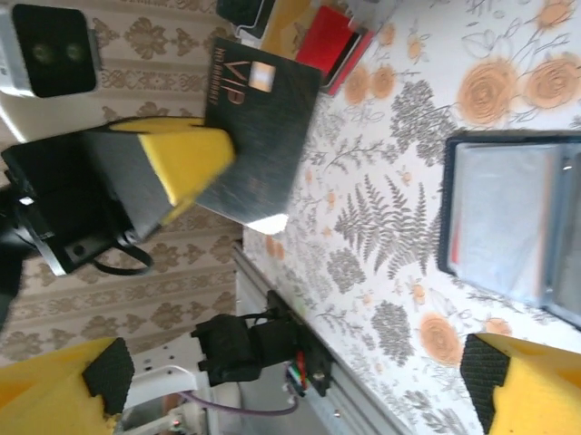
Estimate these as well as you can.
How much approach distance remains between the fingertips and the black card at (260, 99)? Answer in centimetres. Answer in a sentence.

The forward distance from the fingertips along the gripper's axis to the black card at (260, 99) is 9.5 cm.

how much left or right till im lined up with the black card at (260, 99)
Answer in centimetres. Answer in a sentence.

The side-to-side move that centers the gripper on the black card at (260, 99) is 1.5 cm left.

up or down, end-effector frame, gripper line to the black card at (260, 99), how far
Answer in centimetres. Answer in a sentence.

In the wrist camera image, the vertical offset of the black card at (260, 99) from the gripper's pointing line is 5.3 cm up.

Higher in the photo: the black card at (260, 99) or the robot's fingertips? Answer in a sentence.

The black card at (260, 99) is higher in the photo.

